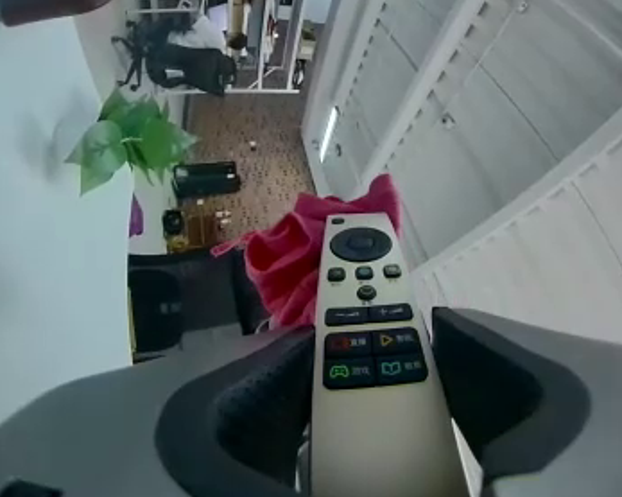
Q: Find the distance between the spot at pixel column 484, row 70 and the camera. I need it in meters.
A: About 1.520 m
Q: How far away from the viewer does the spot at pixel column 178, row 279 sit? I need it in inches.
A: About 44.7 in
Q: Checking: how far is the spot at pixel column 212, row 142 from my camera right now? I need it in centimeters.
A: About 469.1 cm
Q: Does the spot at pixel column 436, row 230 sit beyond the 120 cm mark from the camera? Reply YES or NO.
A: YES
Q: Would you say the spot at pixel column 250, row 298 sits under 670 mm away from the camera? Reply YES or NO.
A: NO
